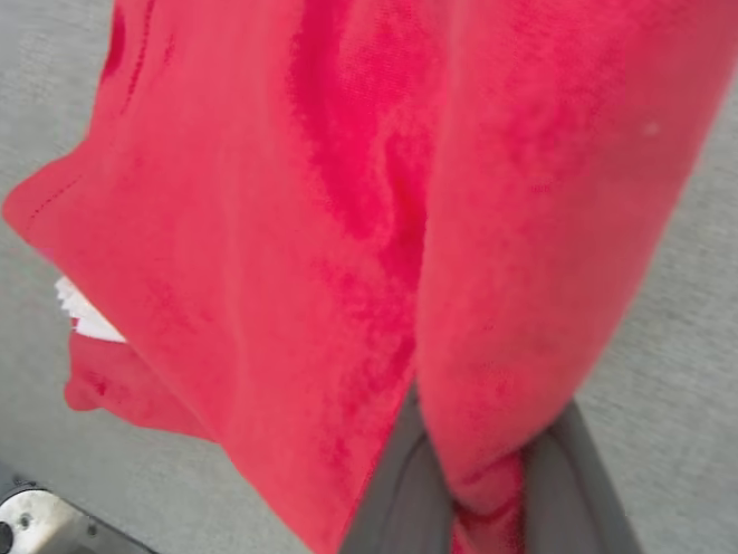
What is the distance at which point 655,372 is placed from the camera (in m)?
0.164

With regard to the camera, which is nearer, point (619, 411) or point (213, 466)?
point (619, 411)

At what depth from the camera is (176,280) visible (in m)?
0.183

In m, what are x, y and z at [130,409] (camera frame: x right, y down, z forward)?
(-0.083, 0.047, 0.212)

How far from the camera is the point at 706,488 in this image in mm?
159

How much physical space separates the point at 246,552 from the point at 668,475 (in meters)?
0.159

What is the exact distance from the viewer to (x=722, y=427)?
0.157 metres

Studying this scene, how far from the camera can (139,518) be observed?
0.783 ft

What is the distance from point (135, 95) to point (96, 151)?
0.022 metres

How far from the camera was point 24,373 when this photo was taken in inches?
9.78

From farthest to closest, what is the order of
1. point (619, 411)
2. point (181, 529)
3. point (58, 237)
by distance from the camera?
point (181, 529) → point (58, 237) → point (619, 411)

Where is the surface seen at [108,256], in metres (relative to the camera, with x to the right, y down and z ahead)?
(-0.079, -0.006, 0.188)

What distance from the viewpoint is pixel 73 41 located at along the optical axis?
0.759 ft

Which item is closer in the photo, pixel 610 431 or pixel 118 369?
pixel 610 431

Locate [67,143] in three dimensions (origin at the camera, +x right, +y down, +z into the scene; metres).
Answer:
(-0.112, -0.051, 0.232)

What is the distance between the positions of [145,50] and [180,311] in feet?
0.277

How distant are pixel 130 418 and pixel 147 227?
0.241 feet

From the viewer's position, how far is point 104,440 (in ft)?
0.780

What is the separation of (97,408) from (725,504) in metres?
0.234

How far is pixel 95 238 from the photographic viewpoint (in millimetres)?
189

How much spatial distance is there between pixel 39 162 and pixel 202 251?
3.96 inches

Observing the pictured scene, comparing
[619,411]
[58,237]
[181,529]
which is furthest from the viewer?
[181,529]

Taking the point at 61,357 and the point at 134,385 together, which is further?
the point at 61,357
